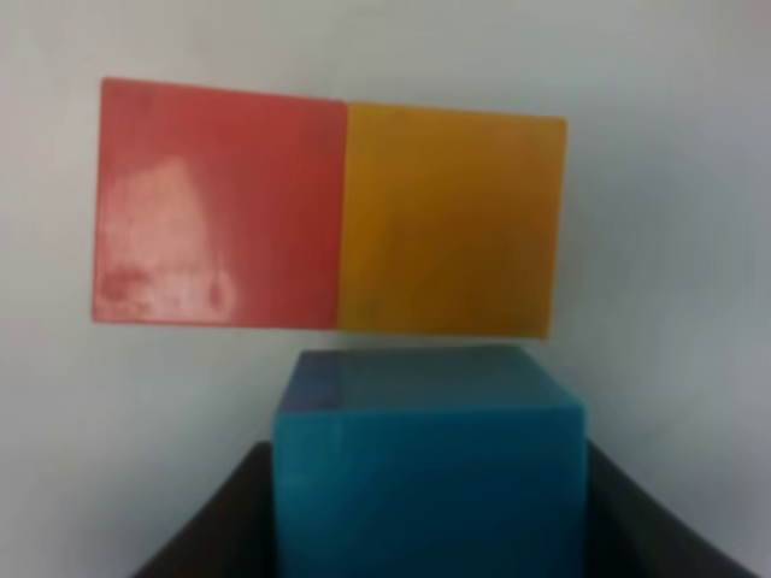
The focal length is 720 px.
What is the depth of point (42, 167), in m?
0.156
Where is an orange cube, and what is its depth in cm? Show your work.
Pixel: (452, 223)
Opposite edges: (443, 333), (458, 110)
Apparent size = sqrt((458 - 443)^2 + (333 - 110)^2) = 224 px
Actual size ≈ 3.9 cm
Distance from the camera = focal length * actual size / apparent size = 720 * 3.9 / 224 = 12.5 cm
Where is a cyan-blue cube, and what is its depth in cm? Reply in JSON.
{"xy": [429, 463], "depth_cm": 10.3}
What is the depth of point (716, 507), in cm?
10.8
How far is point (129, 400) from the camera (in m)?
0.163
